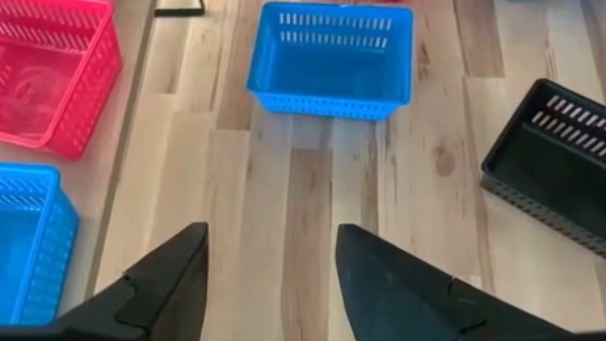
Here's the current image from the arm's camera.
Please say whether the blue basket seen at (333, 50) is narrow enough for gripper fingers that open to 0.09m. Return a boolean.

false

Across the image, toward the black basket seen at (569, 167), which way does the blue basket seen at (333, 50) need to go? Left or right?

right

For reaching the blue basket seen at (333, 50), does the black basket seen at (569, 167) go up or down in the picture?

up

